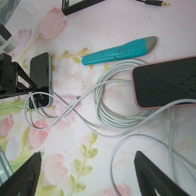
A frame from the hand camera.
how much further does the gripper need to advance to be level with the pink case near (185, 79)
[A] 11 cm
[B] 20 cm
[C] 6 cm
A
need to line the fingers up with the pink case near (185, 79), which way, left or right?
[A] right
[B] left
A
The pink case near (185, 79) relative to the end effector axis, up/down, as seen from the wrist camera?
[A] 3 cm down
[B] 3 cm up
B
